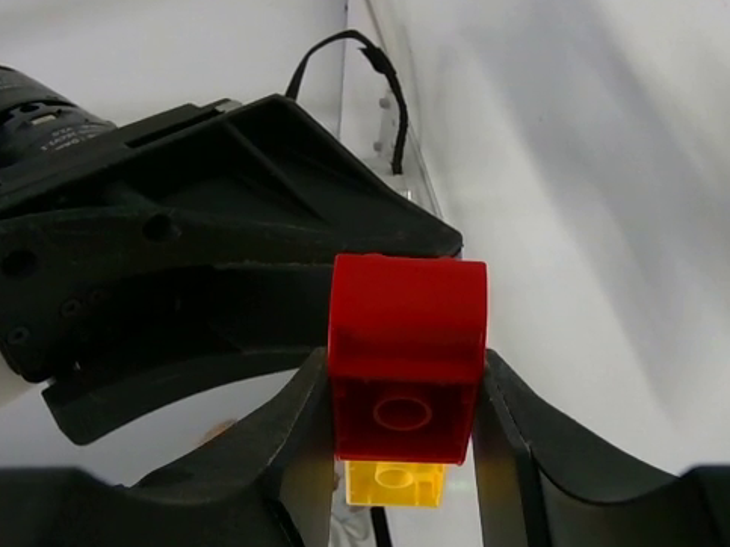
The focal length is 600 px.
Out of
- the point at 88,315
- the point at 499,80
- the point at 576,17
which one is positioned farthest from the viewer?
the point at 499,80

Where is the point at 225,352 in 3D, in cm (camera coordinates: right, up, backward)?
(-4.3, -2.5, -19.1)

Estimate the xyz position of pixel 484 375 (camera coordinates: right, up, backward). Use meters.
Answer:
(0.025, -0.021, -0.120)

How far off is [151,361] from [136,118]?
0.774 m

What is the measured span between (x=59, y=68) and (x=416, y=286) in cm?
82.2

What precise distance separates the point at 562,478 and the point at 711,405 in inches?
6.83

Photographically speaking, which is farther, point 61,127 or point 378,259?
point 61,127

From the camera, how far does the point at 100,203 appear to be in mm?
165

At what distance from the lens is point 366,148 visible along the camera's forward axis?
28.14 inches

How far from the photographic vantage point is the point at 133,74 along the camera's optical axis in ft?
2.679

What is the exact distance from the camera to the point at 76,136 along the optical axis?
19.8cm

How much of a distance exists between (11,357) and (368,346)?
10.8 centimetres

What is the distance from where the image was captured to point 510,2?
324mm

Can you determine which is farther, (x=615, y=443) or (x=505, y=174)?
(x=505, y=174)

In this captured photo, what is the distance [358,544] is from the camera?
46.14 inches

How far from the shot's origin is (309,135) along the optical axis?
195mm

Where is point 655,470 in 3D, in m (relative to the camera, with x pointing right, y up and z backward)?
(0.036, -0.024, -0.070)

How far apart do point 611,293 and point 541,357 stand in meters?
0.088

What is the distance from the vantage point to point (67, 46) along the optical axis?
2.512 ft

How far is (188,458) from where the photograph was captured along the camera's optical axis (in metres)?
0.083

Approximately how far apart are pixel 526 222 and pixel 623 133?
4.09 inches

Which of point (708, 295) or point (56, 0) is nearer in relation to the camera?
point (708, 295)

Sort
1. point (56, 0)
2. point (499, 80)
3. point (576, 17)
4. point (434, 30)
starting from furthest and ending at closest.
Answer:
point (56, 0), point (434, 30), point (499, 80), point (576, 17)
